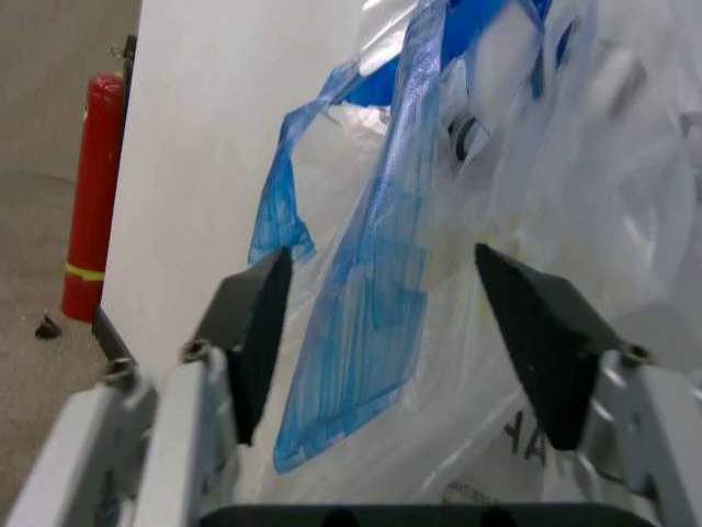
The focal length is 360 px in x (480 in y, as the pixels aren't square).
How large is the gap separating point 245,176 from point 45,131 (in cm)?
182.3

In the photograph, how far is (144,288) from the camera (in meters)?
0.657

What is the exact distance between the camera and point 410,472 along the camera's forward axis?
0.238 meters

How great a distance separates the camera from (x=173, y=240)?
597 mm

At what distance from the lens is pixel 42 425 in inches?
21.98

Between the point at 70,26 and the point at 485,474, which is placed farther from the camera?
the point at 70,26

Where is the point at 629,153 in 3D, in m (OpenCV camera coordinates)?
(0.153, -0.046, 0.187)

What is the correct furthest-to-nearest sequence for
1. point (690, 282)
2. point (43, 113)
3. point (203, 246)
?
point (43, 113) → point (203, 246) → point (690, 282)

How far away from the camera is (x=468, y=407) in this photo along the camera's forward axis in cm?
21.9

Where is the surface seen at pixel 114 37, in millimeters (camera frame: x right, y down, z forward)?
(-1164, -867, 1774)

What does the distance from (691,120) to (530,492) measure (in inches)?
6.20

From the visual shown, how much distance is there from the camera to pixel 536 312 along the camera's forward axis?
10.1 cm

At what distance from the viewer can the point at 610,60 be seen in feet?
0.653

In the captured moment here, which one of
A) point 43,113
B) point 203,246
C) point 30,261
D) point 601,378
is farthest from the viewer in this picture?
point 43,113

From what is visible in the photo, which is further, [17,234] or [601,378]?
[17,234]

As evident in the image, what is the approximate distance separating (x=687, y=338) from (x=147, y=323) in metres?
0.710

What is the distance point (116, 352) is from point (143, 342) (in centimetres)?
11.6

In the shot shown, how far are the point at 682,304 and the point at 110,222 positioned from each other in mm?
954

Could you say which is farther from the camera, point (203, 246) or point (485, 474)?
point (203, 246)

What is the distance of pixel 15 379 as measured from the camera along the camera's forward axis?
61.8 centimetres

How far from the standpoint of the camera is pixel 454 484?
21.3 cm

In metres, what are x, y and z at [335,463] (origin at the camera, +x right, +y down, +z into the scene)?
(-0.008, 0.123, 0.294)

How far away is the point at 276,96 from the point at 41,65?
1.878 metres
